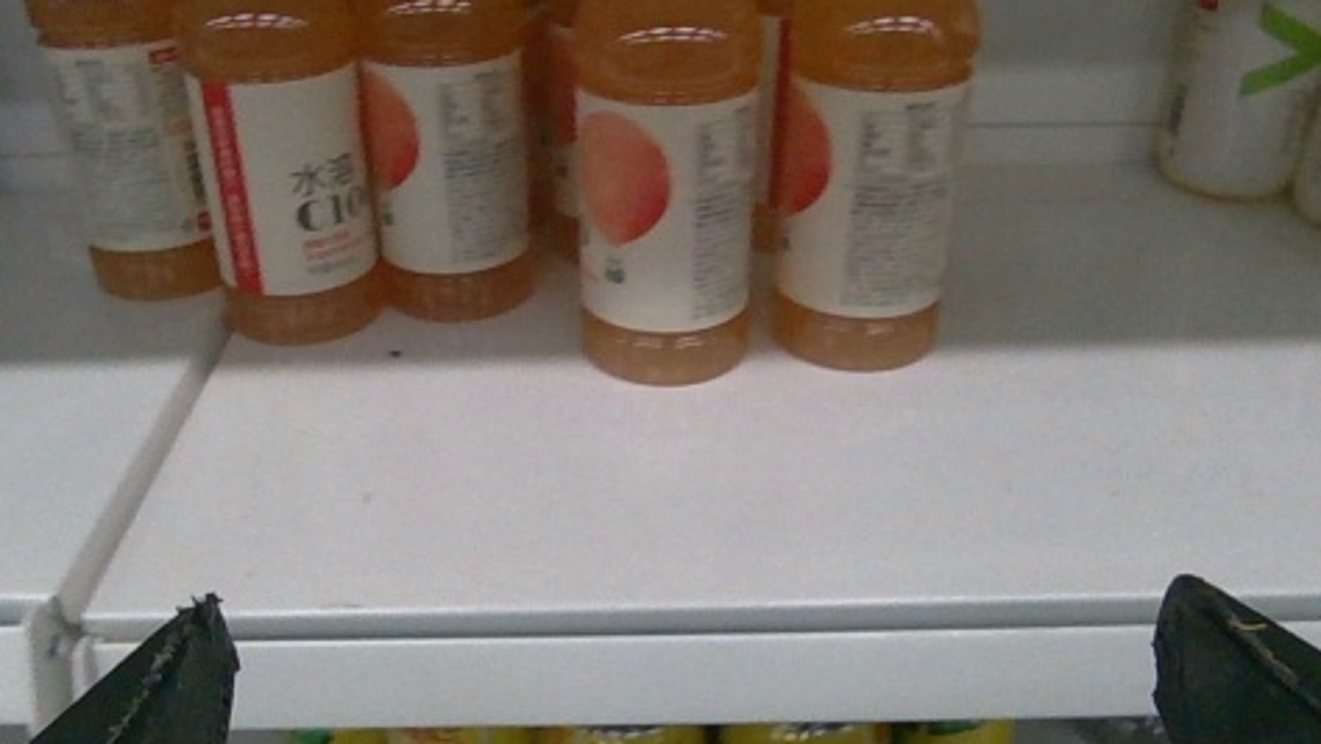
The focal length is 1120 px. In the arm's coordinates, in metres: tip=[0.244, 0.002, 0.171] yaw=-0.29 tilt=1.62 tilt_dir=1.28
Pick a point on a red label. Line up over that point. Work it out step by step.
Red label: pixel (215, 96)
Where the gripper would land: below the picture
Gap right in the picture ≈ -0.136 m
Gap up in the picture ≈ 0.315 m
Picture right, in the arm's axes = (cos(yaw), sin(yaw)) = (cos(-0.29), sin(-0.29)) = (0.958, -0.286)
Picture up, in the arm's axes = (-sin(yaw), cos(yaw)) = (0.286, 0.958)
Move = gap right × picture right + gap up × picture up = -0.136 × (0.958, -0.286) + 0.315 × (0.286, 0.958) = (-0.040, 0.341) m
New position = tip + move = (0.244, 0.002) + (-0.040, 0.341) = (0.204, 0.343) m
Length of the move = √((-0.040)² + 0.341²) = 0.343 m
Already lined up (within 0.02 m)? 0.343 ≥ 0.02, so no
